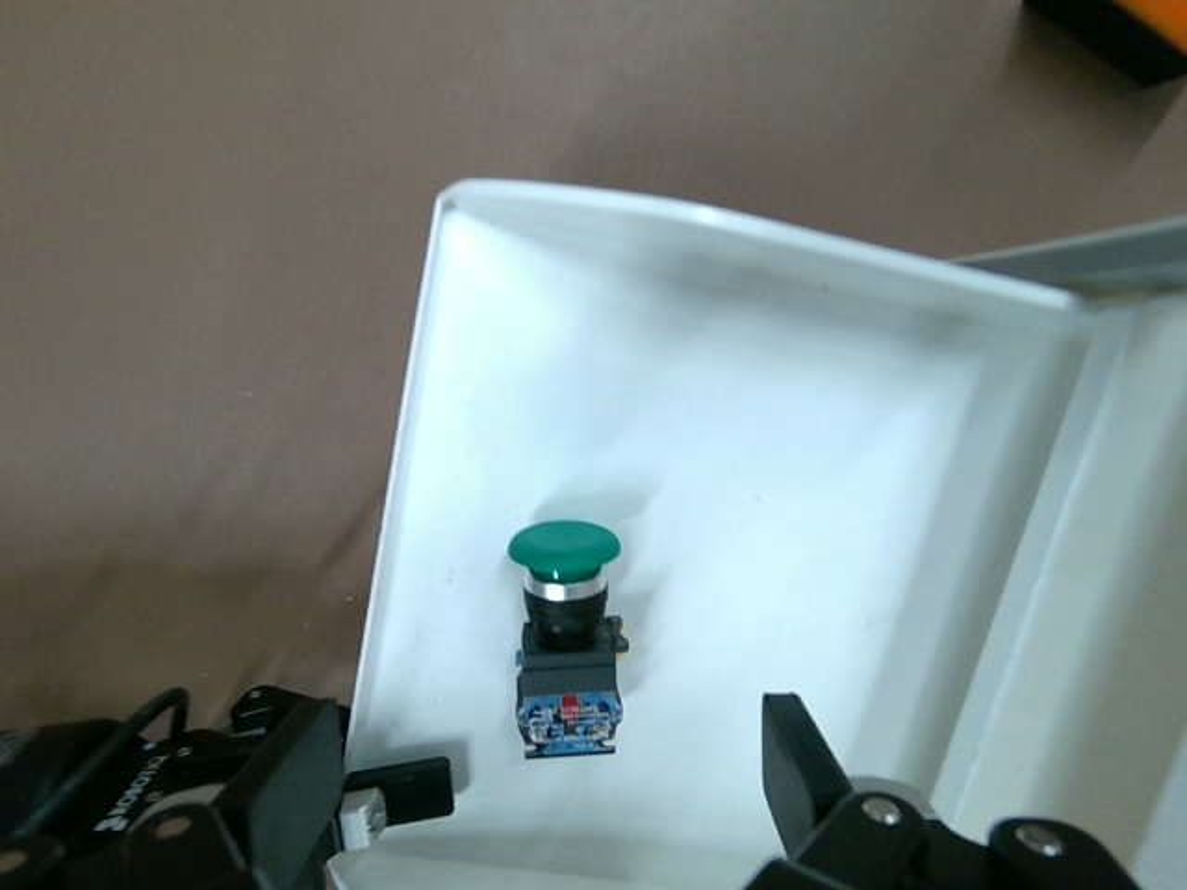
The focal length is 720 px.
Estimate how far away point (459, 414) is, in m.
0.249
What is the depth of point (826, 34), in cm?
32.0
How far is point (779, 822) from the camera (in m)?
0.133
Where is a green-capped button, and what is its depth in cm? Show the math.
Location: (562, 551)
Endpoints: (509, 552), (618, 552)
Apparent span = 618 - 509 = 109 px
Real span ≈ 3.7 cm
Distance from the camera = focal length · real span / apparent span = 720 · 3.7 / 109 = 24.4 cm
